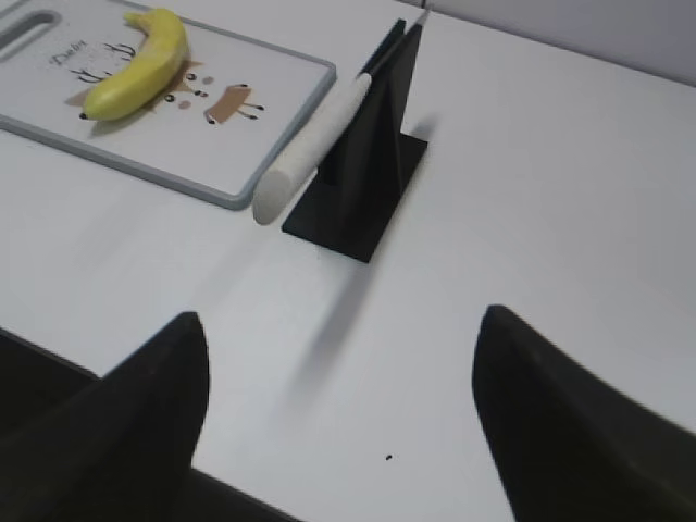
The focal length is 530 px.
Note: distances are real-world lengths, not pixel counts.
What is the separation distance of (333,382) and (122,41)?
42.8 cm

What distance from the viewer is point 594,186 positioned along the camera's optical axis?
494 mm

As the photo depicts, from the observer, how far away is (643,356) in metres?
0.39

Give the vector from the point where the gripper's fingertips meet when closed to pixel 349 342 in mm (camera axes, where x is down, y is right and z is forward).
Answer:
(46, 1, 258)

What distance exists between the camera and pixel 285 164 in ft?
0.90

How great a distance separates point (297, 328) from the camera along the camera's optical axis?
381 mm

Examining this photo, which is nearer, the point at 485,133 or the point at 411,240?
the point at 411,240

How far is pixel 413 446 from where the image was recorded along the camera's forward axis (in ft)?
1.11

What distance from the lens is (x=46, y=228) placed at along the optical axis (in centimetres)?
41.7

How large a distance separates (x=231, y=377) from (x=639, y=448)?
1.039ft

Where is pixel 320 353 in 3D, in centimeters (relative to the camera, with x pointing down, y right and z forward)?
(7.9, -2.1, 37.1)

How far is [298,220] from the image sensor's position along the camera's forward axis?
43.7 centimetres

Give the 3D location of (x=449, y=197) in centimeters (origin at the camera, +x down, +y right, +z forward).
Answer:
(-3.9, 8.8, 47.2)

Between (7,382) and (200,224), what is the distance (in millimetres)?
168

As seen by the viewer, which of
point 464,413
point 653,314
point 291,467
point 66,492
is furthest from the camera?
point 653,314

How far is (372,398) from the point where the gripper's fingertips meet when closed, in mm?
247

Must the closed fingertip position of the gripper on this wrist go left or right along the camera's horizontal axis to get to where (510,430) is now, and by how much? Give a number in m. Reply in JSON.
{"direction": "right", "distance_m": 0.032}

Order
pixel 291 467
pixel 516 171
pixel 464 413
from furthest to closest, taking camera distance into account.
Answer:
pixel 516 171 > pixel 464 413 > pixel 291 467

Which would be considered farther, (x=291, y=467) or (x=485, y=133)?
(x=485, y=133)

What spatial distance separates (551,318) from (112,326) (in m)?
0.32

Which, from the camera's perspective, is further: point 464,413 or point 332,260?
point 332,260

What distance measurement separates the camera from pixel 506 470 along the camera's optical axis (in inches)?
4.17

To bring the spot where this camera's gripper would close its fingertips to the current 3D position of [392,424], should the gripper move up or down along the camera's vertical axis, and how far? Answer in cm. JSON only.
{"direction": "down", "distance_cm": 9.3}

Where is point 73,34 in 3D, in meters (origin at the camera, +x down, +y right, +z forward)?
(-0.216, -0.289, 0.561)

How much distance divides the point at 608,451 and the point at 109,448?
6.5 centimetres

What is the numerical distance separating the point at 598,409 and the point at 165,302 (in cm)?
35.1

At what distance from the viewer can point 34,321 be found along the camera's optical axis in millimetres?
369
